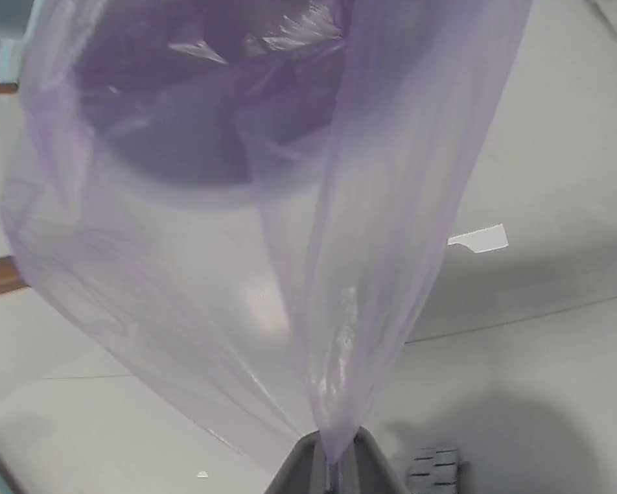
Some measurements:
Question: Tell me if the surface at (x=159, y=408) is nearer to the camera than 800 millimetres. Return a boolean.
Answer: true

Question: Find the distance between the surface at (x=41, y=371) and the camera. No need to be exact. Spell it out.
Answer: eight hundred thirteen millimetres

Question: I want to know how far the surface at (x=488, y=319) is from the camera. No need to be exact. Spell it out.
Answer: three hundred twenty-two millimetres

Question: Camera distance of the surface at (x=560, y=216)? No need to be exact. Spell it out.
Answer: two hundred seventy-one millimetres

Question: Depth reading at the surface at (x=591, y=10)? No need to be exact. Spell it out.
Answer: two hundred twelve millimetres

